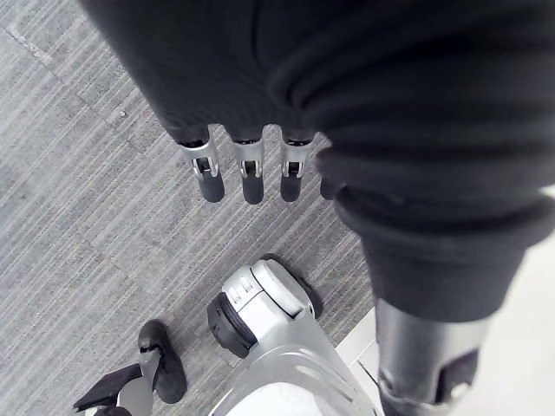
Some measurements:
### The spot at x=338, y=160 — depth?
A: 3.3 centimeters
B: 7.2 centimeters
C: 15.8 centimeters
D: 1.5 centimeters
B

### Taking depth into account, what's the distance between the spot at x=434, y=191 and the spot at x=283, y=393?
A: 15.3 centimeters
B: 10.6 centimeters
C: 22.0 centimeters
A

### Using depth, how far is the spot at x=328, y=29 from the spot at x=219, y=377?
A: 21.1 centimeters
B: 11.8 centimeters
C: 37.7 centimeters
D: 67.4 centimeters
D

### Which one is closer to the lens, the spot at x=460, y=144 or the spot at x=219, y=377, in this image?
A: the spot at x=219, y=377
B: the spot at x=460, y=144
B

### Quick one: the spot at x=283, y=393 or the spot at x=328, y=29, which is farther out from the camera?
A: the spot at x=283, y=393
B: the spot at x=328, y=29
A

